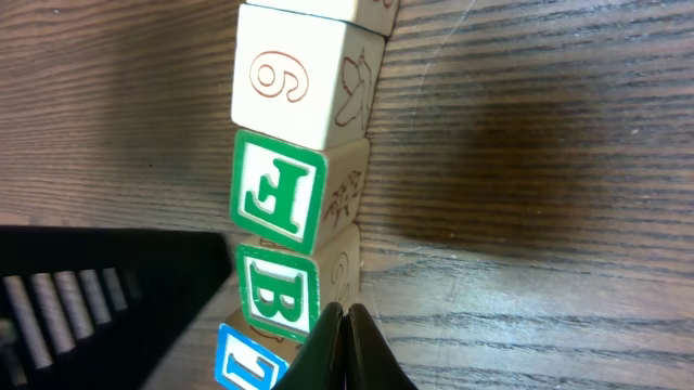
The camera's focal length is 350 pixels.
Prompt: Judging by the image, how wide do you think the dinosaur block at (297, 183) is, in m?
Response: Maybe 0.039 meters.

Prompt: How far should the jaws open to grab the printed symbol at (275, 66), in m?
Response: I'd say 0.010 meters.

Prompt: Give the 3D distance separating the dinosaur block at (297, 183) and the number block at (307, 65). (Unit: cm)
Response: The distance is about 3.0 centimeters.

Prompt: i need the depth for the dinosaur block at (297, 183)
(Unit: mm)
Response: Maybe 93 millimeters.

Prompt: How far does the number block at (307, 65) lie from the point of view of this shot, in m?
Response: Around 0.083 meters.

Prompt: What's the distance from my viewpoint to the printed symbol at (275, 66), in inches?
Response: Close to 3.4 inches.

